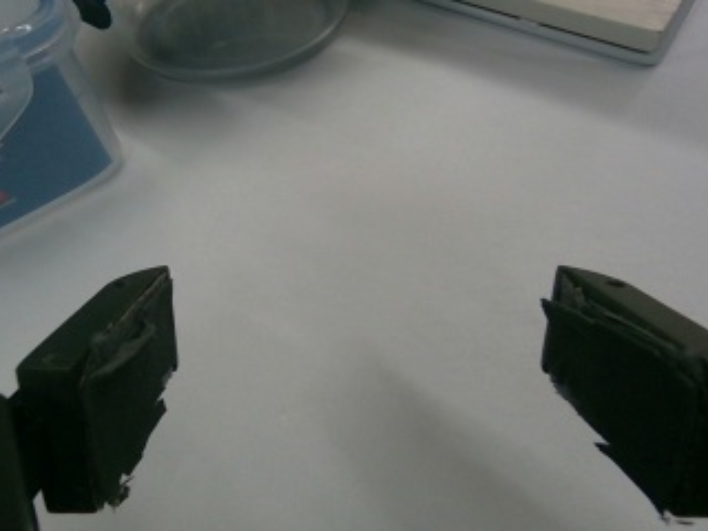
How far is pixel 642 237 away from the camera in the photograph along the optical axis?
0.176 metres

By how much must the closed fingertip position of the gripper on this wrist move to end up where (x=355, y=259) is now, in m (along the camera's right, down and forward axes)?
(0.000, -0.008, 0.060)

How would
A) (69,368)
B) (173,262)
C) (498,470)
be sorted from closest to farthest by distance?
(69,368) < (498,470) < (173,262)

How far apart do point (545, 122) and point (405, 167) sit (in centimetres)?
6.4

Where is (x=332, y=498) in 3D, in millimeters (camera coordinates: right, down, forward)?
(-6, 63, 130)

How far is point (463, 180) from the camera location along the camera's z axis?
0.193m

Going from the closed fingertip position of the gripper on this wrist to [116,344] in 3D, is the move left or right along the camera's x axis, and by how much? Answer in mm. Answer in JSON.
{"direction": "left", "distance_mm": 35}

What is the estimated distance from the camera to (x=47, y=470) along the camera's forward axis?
5.9 centimetres

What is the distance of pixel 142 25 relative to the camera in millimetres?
260

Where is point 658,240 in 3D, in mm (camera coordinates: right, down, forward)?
(105, -9, 175)

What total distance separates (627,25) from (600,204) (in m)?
0.094

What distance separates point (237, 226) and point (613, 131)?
6.23 inches

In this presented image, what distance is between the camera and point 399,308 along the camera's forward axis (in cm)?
16.2

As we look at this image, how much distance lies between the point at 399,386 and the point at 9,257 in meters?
0.155

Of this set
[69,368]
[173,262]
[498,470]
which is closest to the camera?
[69,368]

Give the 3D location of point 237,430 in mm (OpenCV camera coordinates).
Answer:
(-35, 49, 140)

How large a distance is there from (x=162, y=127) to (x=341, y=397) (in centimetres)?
15.1

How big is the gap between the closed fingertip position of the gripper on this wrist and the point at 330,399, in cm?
4.7

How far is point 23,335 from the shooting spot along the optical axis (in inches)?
6.21

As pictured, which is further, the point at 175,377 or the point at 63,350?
the point at 175,377

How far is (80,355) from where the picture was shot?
61mm

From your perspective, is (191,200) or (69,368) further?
(191,200)

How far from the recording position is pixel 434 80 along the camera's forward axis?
22.8 cm

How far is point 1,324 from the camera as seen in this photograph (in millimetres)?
160

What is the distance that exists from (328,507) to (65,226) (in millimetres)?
146

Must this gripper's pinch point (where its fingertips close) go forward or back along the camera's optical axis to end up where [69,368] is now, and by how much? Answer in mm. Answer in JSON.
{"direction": "back", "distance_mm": 55}

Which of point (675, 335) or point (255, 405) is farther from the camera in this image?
point (255, 405)
